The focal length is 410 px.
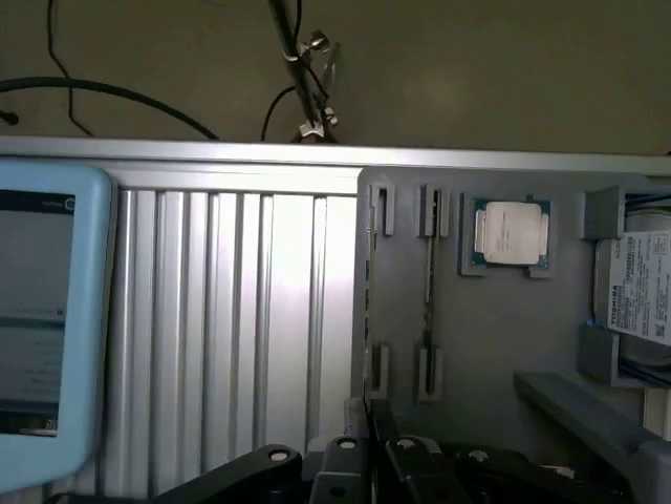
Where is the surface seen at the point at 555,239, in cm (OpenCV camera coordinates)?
(15.2, -1.2, 28.3)

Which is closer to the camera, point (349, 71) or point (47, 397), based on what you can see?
point (47, 397)

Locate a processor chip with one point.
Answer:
[510,232]

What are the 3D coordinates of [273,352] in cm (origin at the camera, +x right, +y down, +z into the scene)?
(-4.6, 7.1, 30.7)

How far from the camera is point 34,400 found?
0.276 metres

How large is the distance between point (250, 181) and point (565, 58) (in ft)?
4.042

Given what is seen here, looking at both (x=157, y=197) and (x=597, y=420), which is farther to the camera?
(x=157, y=197)

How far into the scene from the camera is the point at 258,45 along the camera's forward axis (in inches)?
45.85

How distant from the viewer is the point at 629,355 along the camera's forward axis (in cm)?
24.9

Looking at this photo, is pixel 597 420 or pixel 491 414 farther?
pixel 491 414

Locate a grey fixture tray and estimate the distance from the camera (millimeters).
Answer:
[494, 347], 296 millimeters

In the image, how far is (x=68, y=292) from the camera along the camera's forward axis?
0.900ft

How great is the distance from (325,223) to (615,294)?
198mm

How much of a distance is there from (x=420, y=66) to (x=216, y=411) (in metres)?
1.130

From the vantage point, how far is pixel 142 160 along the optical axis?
1.013 ft

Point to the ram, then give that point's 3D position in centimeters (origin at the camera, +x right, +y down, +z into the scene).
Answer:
(428, 298), at (6.6, 3.0, 29.2)

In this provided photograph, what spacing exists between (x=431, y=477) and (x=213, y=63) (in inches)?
50.72

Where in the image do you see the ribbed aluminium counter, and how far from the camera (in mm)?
(236,314), 308 mm

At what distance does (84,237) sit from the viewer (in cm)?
27.4

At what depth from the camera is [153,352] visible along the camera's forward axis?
311 millimetres

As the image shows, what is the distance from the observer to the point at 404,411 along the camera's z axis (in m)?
0.296
